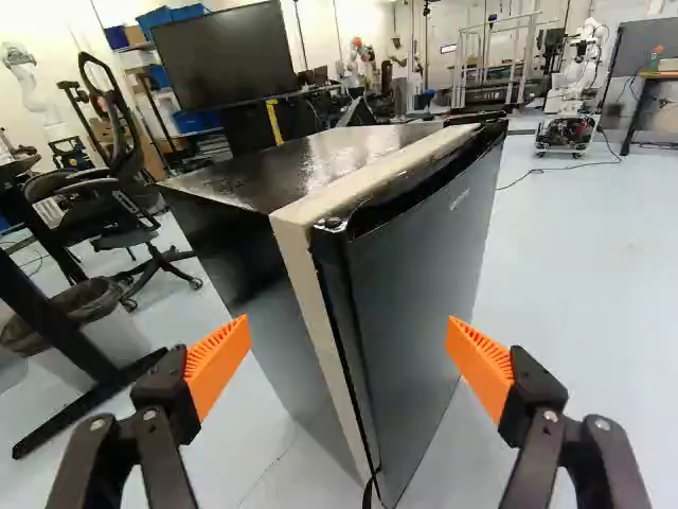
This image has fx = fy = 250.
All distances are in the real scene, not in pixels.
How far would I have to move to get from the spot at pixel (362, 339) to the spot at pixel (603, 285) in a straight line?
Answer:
147.3 cm
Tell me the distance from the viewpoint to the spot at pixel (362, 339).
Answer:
25.1 cm
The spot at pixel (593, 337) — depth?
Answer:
94.0 cm
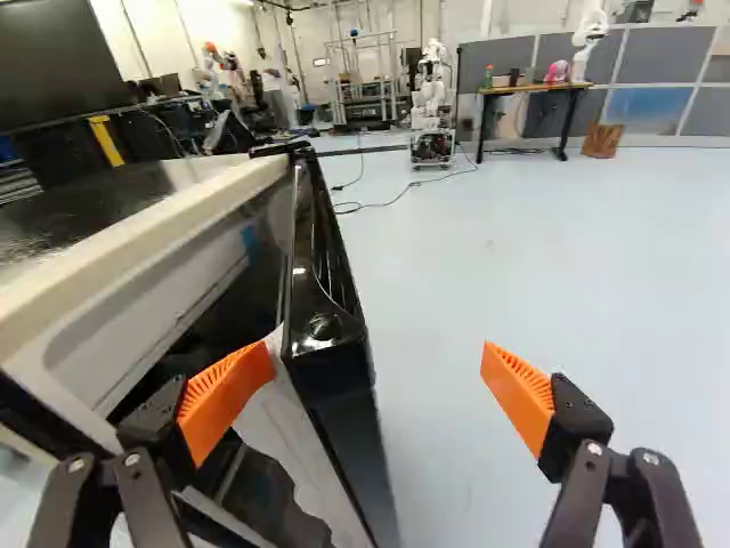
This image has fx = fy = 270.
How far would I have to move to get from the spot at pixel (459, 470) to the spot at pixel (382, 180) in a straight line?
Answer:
280.7 cm
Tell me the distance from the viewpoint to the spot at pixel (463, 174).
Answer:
292.0 cm
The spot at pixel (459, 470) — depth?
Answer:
74.5 cm
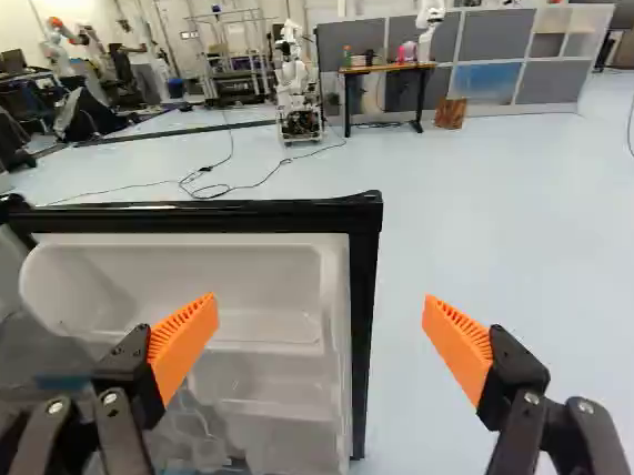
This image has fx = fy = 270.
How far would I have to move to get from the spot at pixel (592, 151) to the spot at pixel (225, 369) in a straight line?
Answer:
354.3 cm
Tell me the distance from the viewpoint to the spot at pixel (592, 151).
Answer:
240.4 cm
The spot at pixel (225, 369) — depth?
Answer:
42.8 cm
